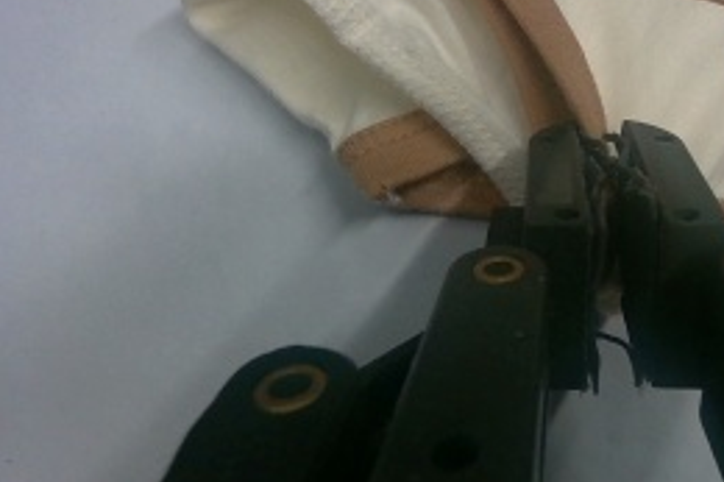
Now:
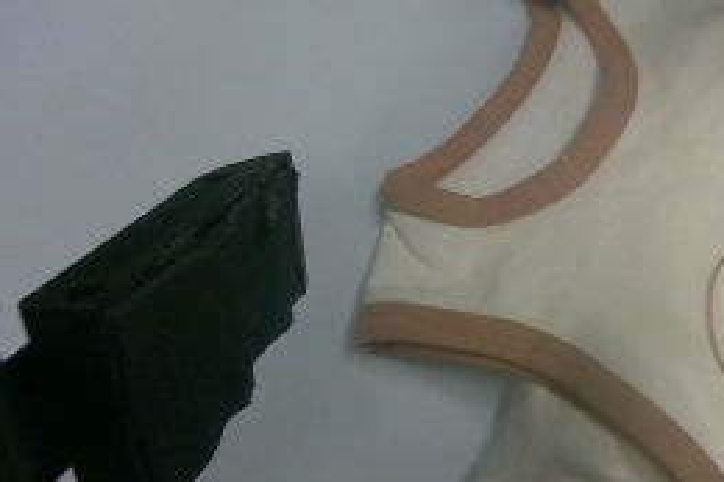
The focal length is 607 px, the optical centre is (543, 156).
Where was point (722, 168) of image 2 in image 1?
out of view
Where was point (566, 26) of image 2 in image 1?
out of view
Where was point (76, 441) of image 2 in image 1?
on the gripper
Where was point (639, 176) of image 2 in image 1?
out of view
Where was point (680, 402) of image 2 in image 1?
out of view
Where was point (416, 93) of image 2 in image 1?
out of view
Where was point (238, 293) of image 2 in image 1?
on the gripper
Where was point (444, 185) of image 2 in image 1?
out of view
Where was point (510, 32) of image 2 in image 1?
out of view
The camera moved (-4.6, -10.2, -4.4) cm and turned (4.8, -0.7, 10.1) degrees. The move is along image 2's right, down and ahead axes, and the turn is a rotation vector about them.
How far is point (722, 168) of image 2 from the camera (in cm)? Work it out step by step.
Same point in image 1: out of view, so can't triangulate
Depth by eye ~ 21.1 cm
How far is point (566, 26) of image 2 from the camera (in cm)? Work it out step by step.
Same point in image 1: out of view, so can't triangulate
Depth by eye ~ 25.6 cm
